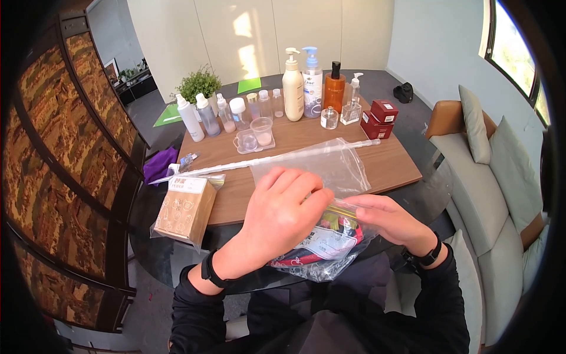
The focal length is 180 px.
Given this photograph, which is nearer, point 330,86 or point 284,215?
point 284,215

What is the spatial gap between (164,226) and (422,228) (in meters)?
0.496

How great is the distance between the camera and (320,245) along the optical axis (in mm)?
238

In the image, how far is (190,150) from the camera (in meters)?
0.561

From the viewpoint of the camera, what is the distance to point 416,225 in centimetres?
19.4

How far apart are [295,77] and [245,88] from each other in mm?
1915

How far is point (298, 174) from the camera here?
0.195 m

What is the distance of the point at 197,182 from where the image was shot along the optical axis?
407 mm

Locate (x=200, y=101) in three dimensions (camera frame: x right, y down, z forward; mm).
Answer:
(-241, -211, 487)

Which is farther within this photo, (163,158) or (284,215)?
(163,158)

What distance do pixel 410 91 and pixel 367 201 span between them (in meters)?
2.173

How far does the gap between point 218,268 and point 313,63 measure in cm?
54.1

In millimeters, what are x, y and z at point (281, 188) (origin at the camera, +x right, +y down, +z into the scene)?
(2, 19, 190)

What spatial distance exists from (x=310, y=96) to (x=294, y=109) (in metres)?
0.064

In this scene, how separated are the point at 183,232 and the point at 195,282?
0.134 meters

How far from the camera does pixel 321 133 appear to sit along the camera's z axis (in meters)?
0.548

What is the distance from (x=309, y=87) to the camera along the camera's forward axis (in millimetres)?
503

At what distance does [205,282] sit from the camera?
22.9cm

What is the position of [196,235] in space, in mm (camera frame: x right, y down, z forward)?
(-177, 140, 343)

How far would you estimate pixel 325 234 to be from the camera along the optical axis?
234 mm
